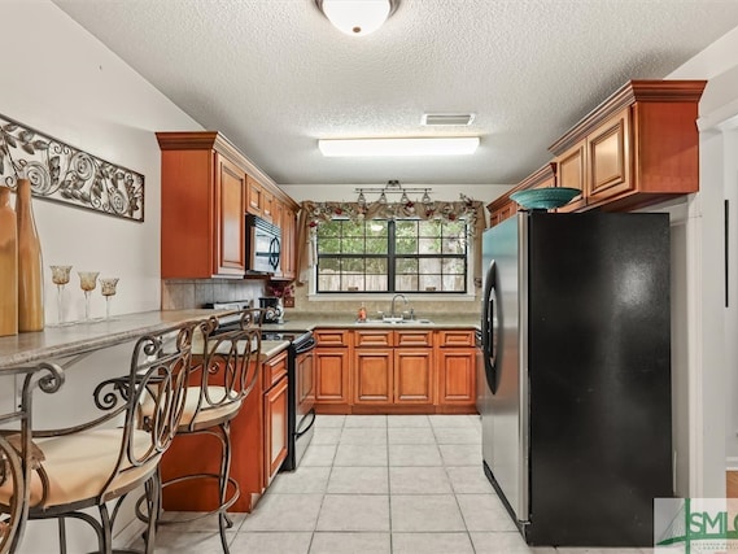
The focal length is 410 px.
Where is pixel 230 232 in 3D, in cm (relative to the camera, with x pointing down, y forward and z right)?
(-30, 282, -95)

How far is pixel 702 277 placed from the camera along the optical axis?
210 centimetres

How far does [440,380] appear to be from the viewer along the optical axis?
13.9 ft

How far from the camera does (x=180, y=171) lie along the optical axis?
256 centimetres

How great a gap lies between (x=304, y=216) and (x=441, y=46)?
3.09 m

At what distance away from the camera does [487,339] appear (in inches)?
102

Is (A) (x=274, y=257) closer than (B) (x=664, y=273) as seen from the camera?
No

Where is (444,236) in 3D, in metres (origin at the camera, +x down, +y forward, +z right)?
(-0.50, 5.08, 0.93)

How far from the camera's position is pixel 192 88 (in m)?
2.53

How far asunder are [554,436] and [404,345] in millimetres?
2223

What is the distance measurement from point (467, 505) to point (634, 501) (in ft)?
2.91

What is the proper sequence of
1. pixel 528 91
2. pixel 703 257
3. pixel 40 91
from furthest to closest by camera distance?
pixel 528 91 → pixel 703 257 → pixel 40 91

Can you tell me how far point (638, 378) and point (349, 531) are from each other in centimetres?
173

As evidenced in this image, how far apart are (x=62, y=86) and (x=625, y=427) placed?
3111 mm

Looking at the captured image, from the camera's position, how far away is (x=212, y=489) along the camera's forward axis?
95.9 inches

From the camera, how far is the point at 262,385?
2490 millimetres

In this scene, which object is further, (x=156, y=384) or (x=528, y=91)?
(x=528, y=91)

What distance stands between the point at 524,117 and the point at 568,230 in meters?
1.19

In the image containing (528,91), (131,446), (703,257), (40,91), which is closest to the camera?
(131,446)

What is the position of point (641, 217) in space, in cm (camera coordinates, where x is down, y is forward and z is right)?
(-31, 214, 142)

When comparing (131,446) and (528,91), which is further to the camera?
(528,91)

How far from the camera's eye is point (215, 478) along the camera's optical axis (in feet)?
7.09

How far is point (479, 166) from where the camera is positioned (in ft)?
13.6
